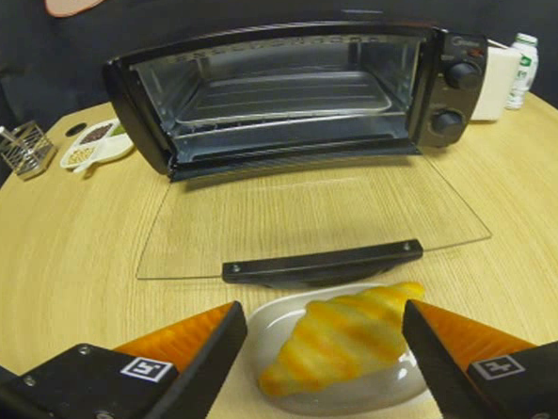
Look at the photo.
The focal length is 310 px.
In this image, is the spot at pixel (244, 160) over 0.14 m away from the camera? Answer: Yes.
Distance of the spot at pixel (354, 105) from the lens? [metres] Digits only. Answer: 0.303
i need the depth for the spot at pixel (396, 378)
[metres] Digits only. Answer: 0.177
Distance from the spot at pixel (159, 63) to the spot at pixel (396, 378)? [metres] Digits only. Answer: 0.350
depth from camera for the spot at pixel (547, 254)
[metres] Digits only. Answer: 0.219
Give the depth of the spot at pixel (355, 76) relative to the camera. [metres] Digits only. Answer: 0.365
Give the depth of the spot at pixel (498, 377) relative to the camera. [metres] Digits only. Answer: 0.059
